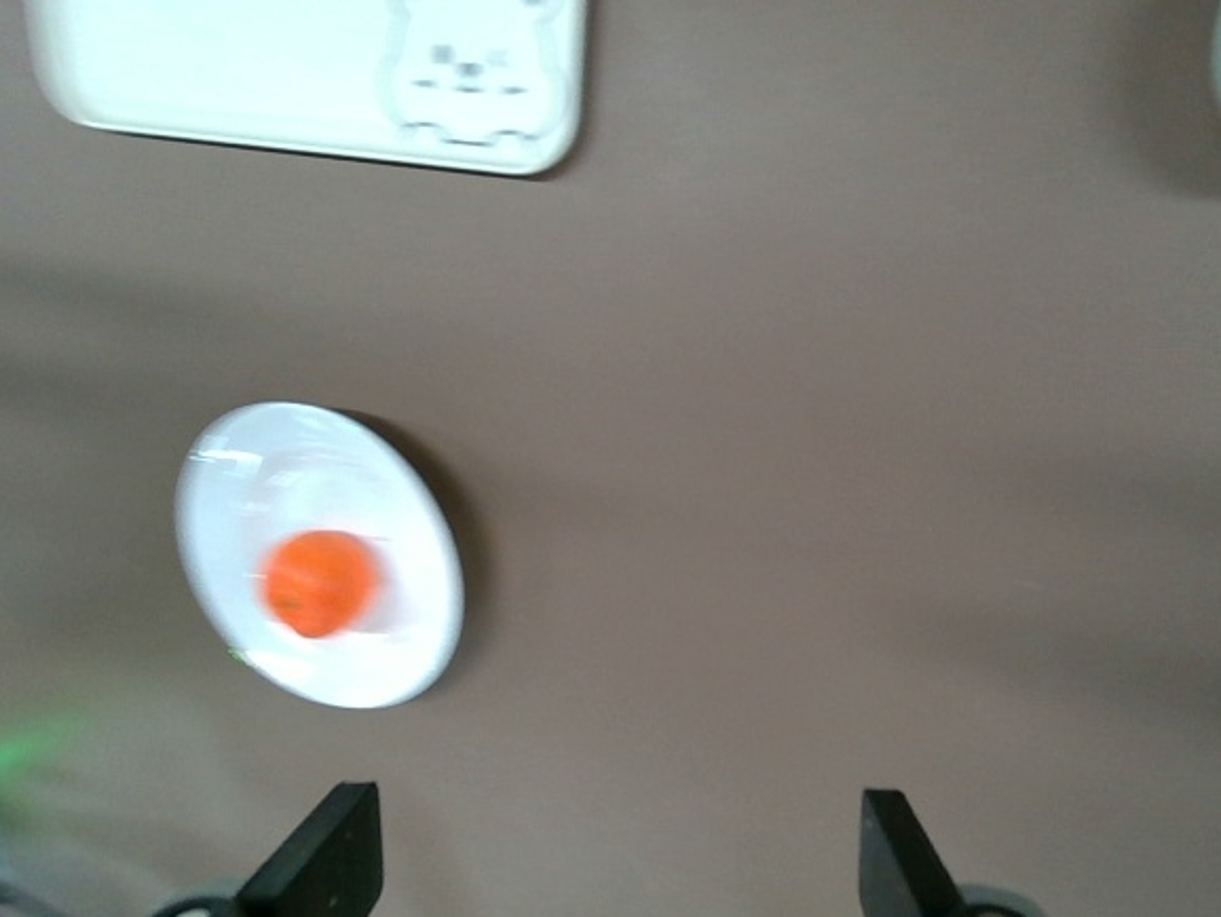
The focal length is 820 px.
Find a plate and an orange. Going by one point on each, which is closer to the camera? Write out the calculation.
Plate: at (402, 645), depth ≈ 59.6 cm
Orange: at (322, 582), depth ≈ 53.8 cm
Comparison: 53.8 < 59.6
Answer: orange
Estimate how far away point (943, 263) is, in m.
0.42
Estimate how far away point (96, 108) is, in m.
0.55
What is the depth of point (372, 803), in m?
0.15
